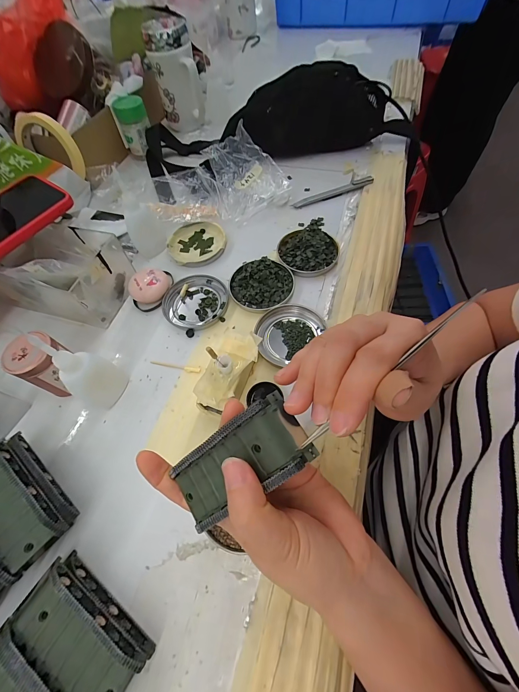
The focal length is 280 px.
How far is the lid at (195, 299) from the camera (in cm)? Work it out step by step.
Edges: (161, 303), (228, 302)
Physical span ~ 8.2 cm
Span in pixels = sqrt((228 - 161)**2 + (303 - 302)**2) = 67 px
Distance from the camera = focal length * physical span / span in pixels = 280 * 8.2 / 67 = 34.3 cm
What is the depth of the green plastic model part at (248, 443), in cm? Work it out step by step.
Edges: (184, 501), (299, 423)
Physical span ~ 8.4 cm
Span in pixels = sqrt((299 - 184)**2 + (501 - 423)**2) = 139 px
Distance from the camera = focal length * physical span / span in pixels = 280 * 8.4 / 139 = 16.9 cm
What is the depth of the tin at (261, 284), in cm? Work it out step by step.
Edges: (229, 284), (294, 284)
Physical span ~ 7.9 cm
Span in pixels = 294 - 229 = 65 px
Distance from the camera = focal length * physical span / span in pixels = 280 * 7.9 / 65 = 34.0 cm
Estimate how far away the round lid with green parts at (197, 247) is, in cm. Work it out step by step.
Edges: (167, 244), (226, 244)
Physical span ~ 8.2 cm
Span in pixels = 226 - 167 = 59 px
Distance from the camera = focal length * physical span / span in pixels = 280 * 8.2 / 59 = 38.9 cm
